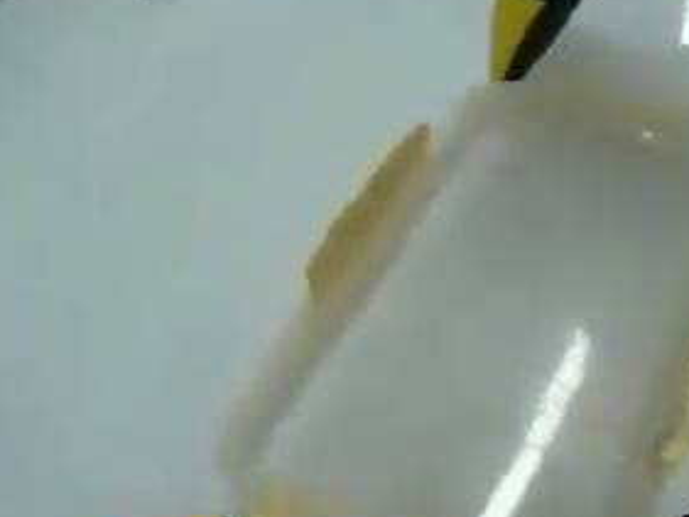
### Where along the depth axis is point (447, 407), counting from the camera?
roughly 135 millimetres

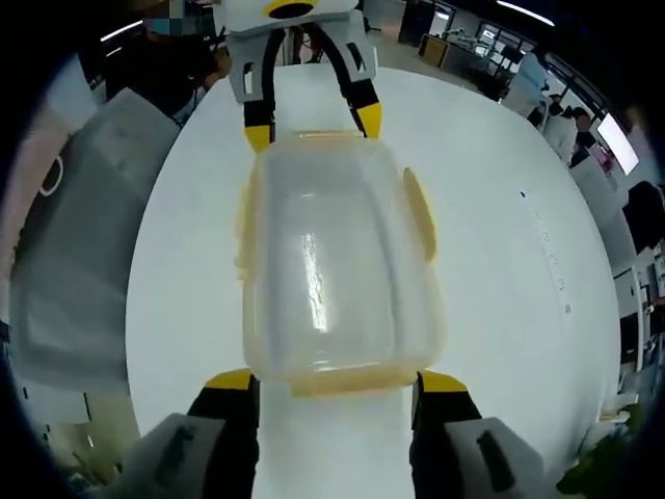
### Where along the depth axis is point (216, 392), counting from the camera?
roughly 73 millimetres

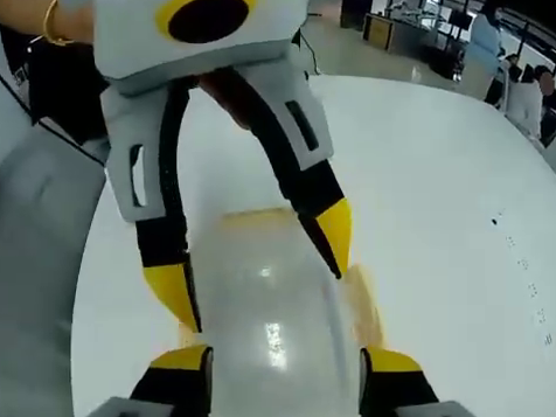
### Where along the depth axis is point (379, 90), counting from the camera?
roughly 526 millimetres

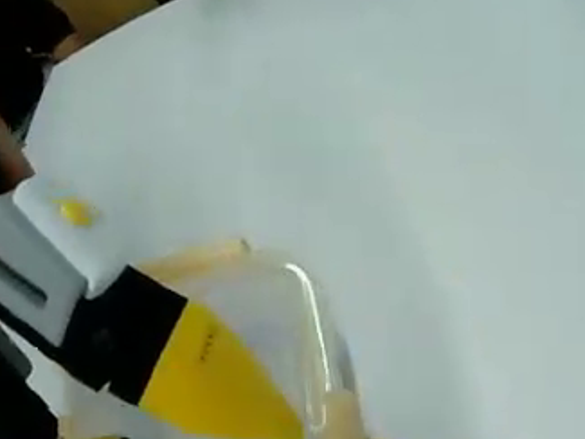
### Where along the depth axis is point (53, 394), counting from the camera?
roughly 203 millimetres

